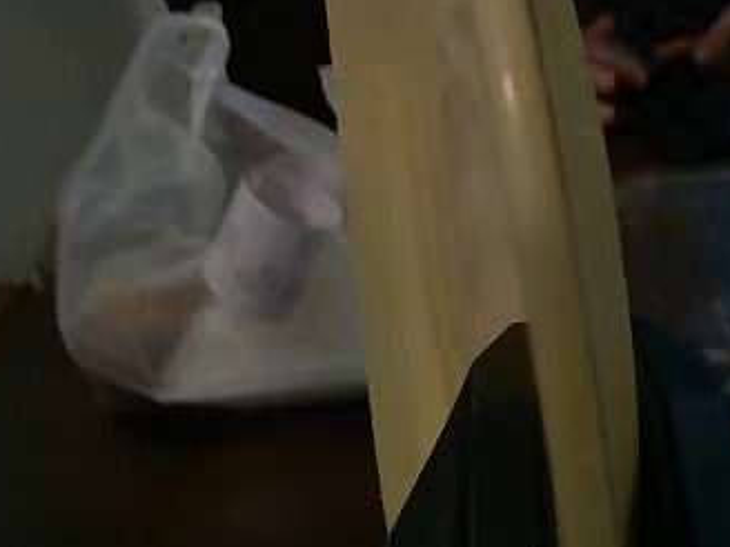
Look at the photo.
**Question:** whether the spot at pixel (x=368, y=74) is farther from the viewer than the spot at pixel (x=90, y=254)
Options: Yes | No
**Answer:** No

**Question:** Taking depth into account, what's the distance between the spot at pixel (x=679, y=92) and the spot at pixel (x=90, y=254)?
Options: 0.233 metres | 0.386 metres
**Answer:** 0.386 metres

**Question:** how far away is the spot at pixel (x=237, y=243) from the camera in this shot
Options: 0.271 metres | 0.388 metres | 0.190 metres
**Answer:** 0.388 metres

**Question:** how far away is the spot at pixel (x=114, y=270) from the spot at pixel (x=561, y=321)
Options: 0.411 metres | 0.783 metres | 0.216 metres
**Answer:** 0.411 metres

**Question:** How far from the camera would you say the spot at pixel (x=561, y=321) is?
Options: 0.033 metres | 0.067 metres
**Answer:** 0.067 metres

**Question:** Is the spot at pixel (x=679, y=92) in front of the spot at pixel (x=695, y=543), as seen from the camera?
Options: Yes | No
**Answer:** No

